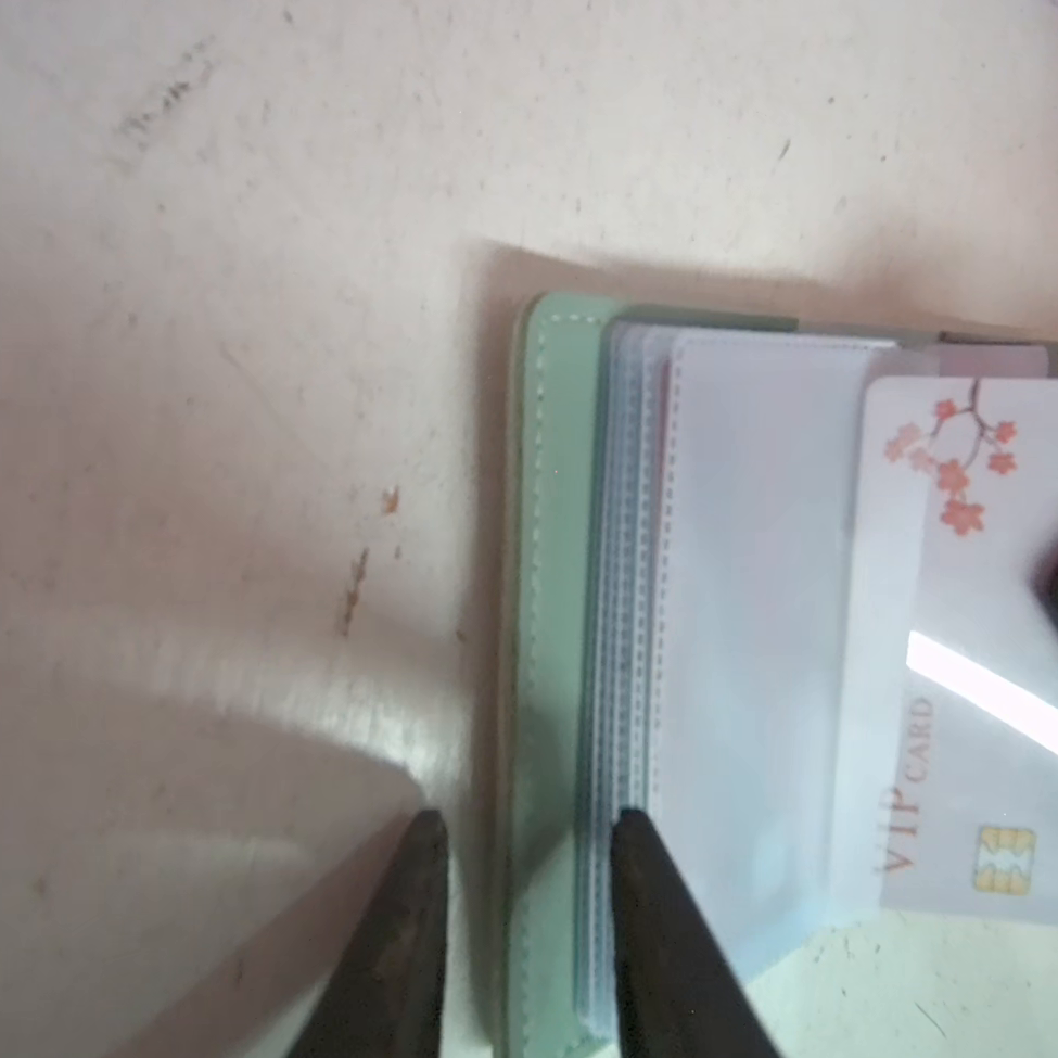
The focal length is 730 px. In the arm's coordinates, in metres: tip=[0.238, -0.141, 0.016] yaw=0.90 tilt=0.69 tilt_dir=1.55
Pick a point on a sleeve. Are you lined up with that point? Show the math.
Sleeve: at (755, 593)
Spot straight below the gripper: (508, 850)
Gap right in the picture ≈ 0.038 m
Gap up in the picture ≈ 0.030 m
Picture right, in the arm's axes = (cos(yaw), sin(yaw)) = (cos(0.90), sin(0.90)) = (0.622, 0.783)
Picture up, in the arm's axes = (-sin(yaw), cos(yaw)) = (-0.783, 0.622)
Move = gap right × picture right + gap up × picture up = 0.038 × (0.622, 0.783) + 0.030 × (-0.783, 0.622) = (0.000, 0.048) m
New position = tip + move = (0.238, -0.141) + (0.000, 0.048) = (0.238, -0.093) m
Length of the move = √(0.000² + 0.048²) = 0.048 m
Lined up (within 0.02 m)? 0.048 ≥ 0.02, so no
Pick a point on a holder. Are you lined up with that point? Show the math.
Holder: at (549, 536)
Spot straight below the gripper: (508, 850)
Gap right in the picture ≈ 0.006 m
Gap up in the picture ≈ 0.039 m
Picture right, in the arm's axes = (cos(yaw), sin(yaw)) = (cos(0.90), sin(0.90)) = (0.622, 0.783)
Picture up, in the arm's axes = (-sin(yaw), cos(yaw)) = (-0.783, 0.622)
Move = gap right × picture right + gap up × picture up = 0.006 × (0.622, 0.783) + 0.039 × (-0.783, 0.622) = (-0.027, 0.029) m
New position = tip + move = (0.238, -0.141) + (-0.027, 0.029) = (0.211, -0.112) m
Length of the move = √((-0.027)² + 0.029²) = 0.040 m
Lined up (within 0.02 m)? 0.040 ≥ 0.02, so no
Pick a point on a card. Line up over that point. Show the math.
Card: at (992, 614)
Spot straight below the gripper: (508, 850)
Gap right in the picture ≈ 0.074 m
Gap up in the picture ≈ 0.024 m
Picture right, in the arm's axes = (cos(yaw), sin(yaw)) = (cos(0.90), sin(0.90)) = (0.622, 0.783)
Picture up, in the arm's axes = (-sin(yaw), cos(yaw)) = (-0.783, 0.622)
Move = gap right × picture right + gap up × picture up = 0.074 × (0.622, 0.783) + 0.024 × (-0.783, 0.622) = (0.027, 0.073) m
New position = tip + move = (0.238, -0.141) + (0.027, 0.073) = (0.265, -0.068) m
Length of the move = √(0.027² + 0.073²) = 0.078 m
Lined up before the move (within 0.02 m)? 0.078 ≥ 0.02, so no
